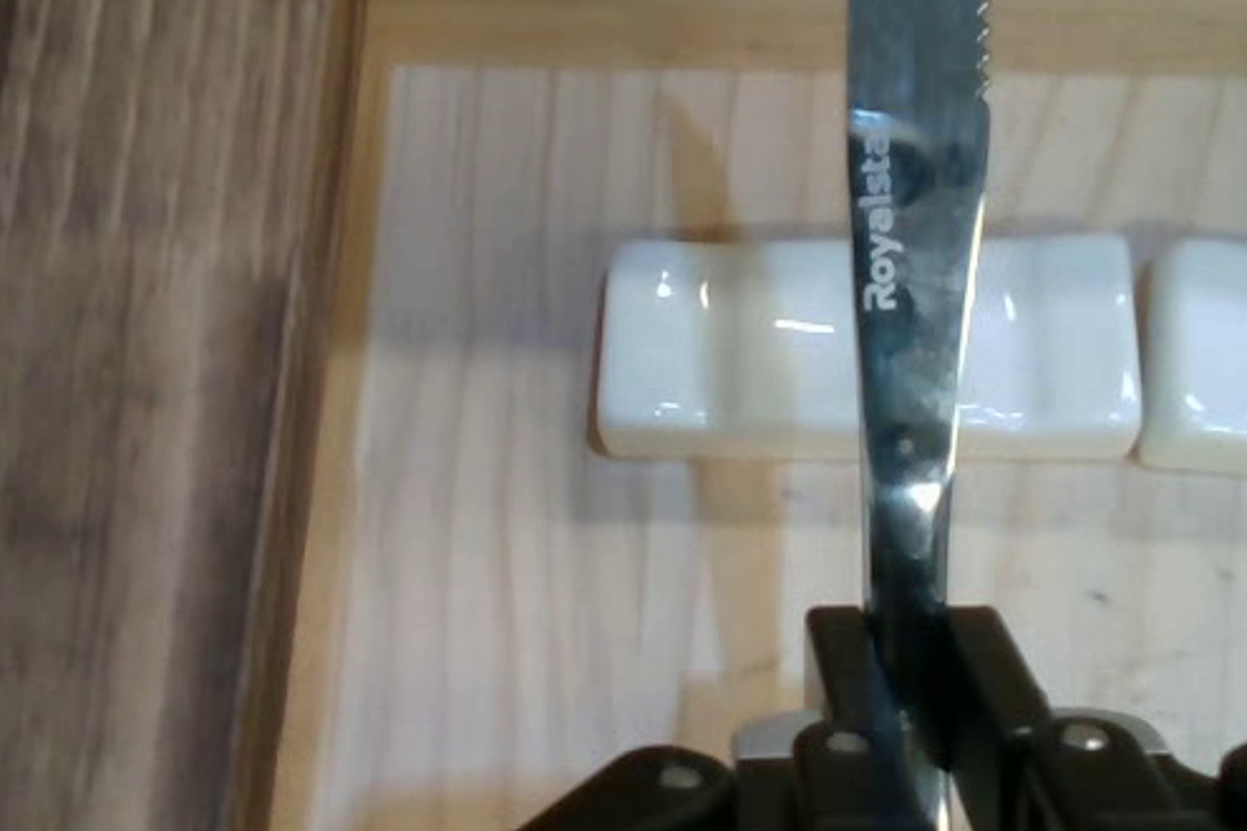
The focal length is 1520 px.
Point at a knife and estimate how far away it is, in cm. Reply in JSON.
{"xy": [915, 36], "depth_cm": 17.0}
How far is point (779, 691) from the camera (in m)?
0.30
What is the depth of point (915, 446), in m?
0.18
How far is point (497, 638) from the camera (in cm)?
31.4
